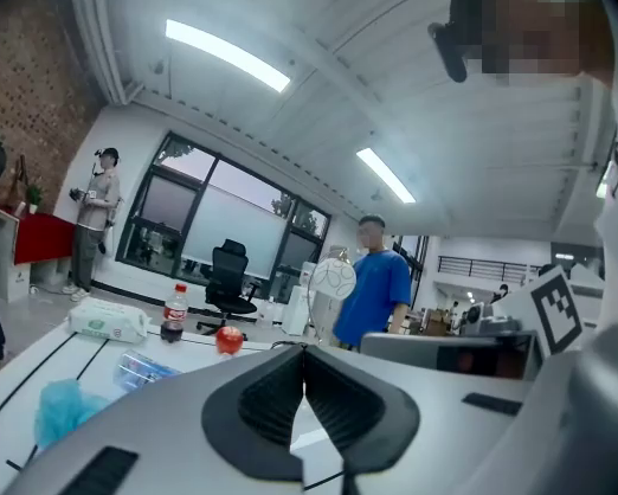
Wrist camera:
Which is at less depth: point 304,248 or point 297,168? Point 297,168 is in front.
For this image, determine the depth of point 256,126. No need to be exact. Roughly 2.3m from the viewpoint.
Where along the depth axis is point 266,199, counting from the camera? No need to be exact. That's 3.2m.
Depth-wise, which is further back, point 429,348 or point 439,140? That's point 439,140.
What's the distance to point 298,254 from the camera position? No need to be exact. It's about 3.7m away.
